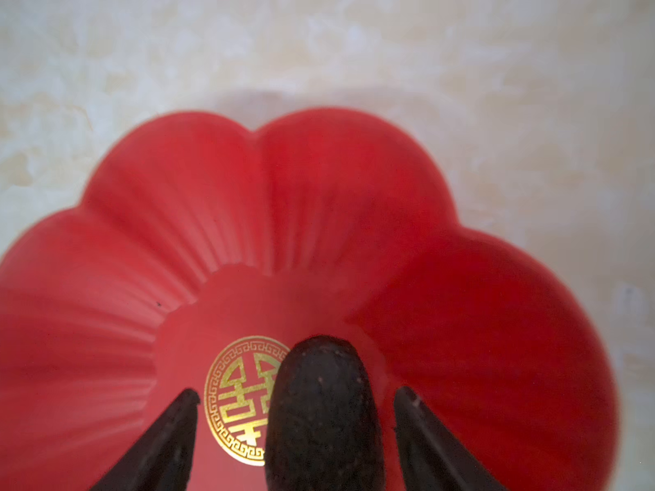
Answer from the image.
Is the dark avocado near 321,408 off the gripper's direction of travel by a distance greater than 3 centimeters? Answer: no
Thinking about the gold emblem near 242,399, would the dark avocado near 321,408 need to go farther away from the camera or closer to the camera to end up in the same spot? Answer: farther
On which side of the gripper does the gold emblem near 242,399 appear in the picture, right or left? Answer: left
